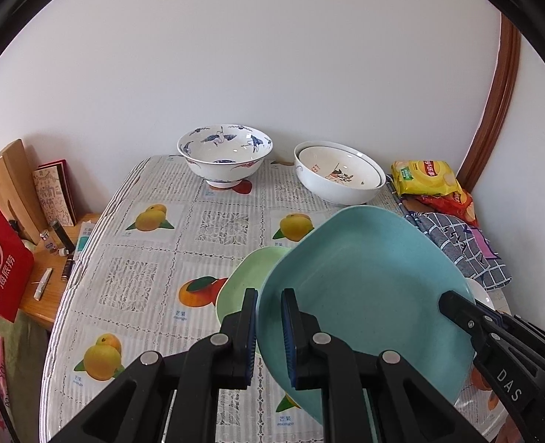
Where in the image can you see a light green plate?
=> (250, 274)
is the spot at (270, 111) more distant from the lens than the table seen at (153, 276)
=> Yes
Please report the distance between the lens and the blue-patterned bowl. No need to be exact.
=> 480mm
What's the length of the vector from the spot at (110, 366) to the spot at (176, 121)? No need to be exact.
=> 498mm
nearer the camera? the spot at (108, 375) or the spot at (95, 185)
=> The spot at (108, 375)
